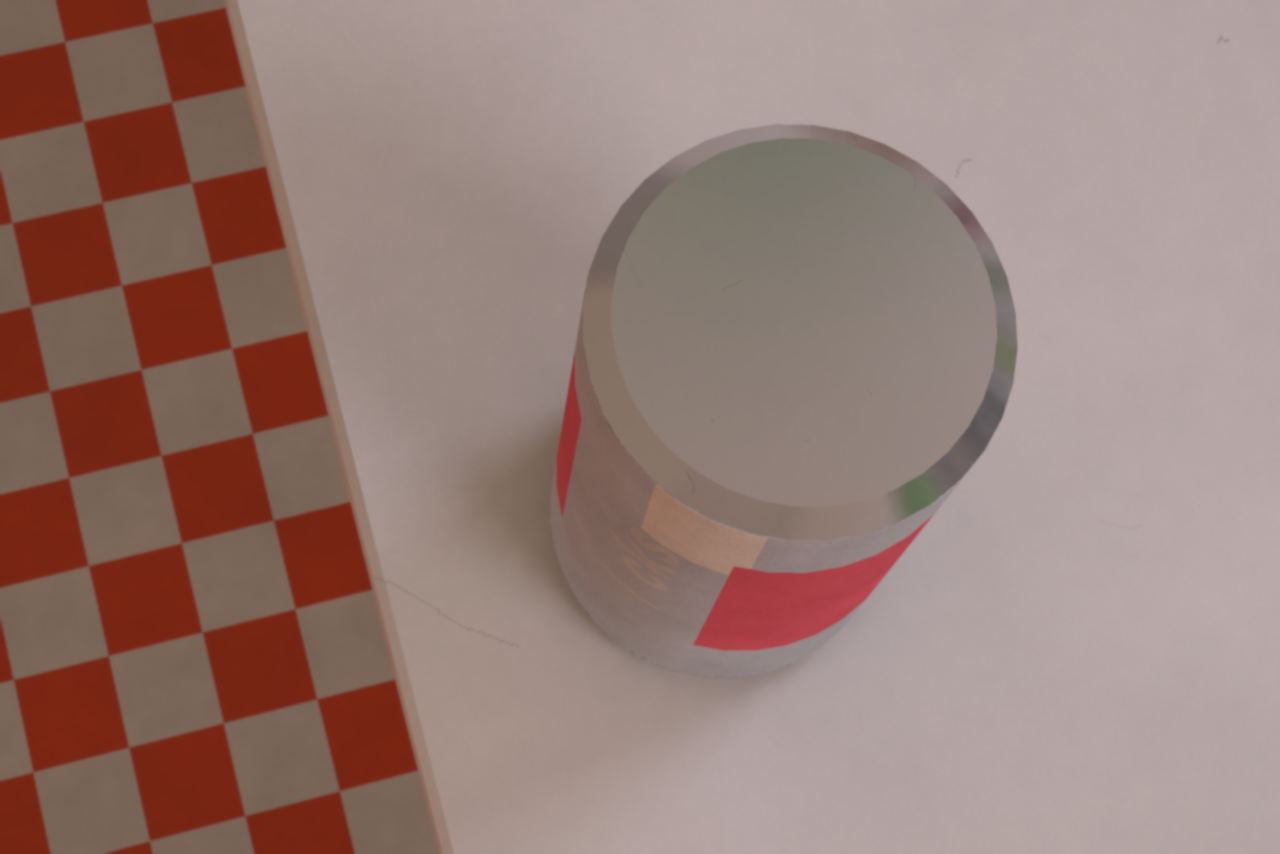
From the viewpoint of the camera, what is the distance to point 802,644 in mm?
446

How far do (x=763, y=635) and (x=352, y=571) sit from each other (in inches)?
36.62

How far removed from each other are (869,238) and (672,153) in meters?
0.139

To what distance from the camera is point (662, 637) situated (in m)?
0.440

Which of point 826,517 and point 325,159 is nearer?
point 826,517

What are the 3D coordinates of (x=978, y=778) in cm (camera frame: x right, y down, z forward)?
(6.5, 6.8, 46.7)

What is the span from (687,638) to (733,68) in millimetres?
133

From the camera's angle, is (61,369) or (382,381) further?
(61,369)

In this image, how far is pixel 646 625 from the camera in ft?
1.437

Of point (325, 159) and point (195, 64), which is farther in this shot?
point (195, 64)

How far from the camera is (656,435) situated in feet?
1.162

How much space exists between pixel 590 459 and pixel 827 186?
0.191 feet

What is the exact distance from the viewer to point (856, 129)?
50.3cm

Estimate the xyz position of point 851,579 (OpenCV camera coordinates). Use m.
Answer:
(0.034, 0.025, 0.393)

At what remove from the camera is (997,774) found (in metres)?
0.468

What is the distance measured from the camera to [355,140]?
0.494 metres

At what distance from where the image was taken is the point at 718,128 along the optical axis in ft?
1.643
